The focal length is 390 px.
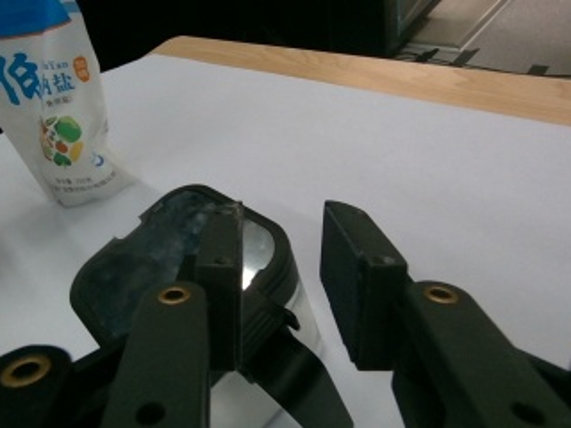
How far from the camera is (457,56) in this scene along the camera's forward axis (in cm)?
151.3

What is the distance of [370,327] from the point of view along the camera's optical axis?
0.261 feet

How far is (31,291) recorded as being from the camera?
0.888 ft

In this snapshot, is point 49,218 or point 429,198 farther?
point 49,218

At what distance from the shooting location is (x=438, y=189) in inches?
9.89

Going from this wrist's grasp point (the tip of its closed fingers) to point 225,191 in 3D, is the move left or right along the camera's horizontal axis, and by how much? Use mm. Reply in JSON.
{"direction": "left", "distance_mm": 46}

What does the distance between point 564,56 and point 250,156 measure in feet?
4.908

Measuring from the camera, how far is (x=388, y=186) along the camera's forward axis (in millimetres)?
263

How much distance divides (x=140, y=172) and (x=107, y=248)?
193mm

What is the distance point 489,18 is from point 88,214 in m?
1.839

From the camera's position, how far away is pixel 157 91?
17.37 inches

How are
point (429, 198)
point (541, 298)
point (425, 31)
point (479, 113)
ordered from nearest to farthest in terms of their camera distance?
point (541, 298)
point (429, 198)
point (479, 113)
point (425, 31)

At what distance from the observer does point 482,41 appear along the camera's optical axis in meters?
1.543

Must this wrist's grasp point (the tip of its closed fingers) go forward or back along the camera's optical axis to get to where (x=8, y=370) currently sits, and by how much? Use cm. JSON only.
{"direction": "back", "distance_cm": 5.9}

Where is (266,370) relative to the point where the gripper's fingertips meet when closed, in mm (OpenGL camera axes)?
(-5, -41, -5)

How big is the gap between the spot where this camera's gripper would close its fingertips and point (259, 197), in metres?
0.173

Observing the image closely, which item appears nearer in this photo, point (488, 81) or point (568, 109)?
point (568, 109)

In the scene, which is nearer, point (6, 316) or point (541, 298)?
point (541, 298)

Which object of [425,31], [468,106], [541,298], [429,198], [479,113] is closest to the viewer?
[541,298]

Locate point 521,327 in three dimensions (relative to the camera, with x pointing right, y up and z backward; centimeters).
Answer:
(10.7, -5.2, -18.6)

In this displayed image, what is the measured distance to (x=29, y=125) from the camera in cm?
27.8

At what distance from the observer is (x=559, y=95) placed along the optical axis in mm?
313

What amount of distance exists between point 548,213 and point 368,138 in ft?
0.411

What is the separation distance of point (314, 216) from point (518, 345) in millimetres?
128

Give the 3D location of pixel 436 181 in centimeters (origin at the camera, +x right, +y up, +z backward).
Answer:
(9.6, 2.1, -25.7)

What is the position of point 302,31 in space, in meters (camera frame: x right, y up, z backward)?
(0.064, 0.726, -1.545)

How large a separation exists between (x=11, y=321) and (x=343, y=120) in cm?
29.1
